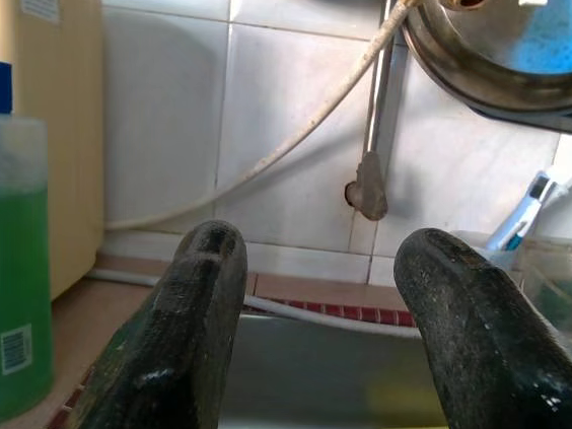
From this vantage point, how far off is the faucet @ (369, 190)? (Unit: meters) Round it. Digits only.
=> 0.39
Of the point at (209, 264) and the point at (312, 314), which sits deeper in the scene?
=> point at (312, 314)
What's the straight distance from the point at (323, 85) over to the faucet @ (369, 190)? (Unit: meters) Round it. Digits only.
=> 0.13
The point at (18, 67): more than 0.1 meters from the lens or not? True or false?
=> true
